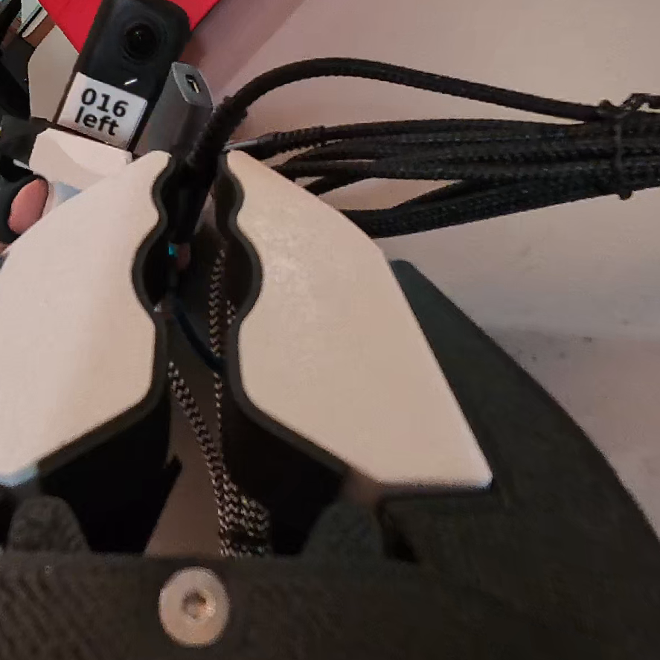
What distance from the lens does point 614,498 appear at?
77mm

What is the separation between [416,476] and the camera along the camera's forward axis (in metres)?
0.074

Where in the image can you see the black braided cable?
(491, 152)

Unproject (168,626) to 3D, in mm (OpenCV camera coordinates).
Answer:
(-14, 24, 55)

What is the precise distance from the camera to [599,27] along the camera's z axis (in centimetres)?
20.5

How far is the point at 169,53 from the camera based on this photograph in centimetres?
26.6

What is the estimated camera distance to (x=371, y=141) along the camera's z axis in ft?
0.441

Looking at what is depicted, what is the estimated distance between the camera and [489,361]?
0.290 ft

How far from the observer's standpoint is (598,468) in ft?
0.262

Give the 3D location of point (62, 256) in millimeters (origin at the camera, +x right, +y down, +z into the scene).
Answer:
(-43, -12, 89)

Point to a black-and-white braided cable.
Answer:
(210, 446)

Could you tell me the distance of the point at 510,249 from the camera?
19.6 cm
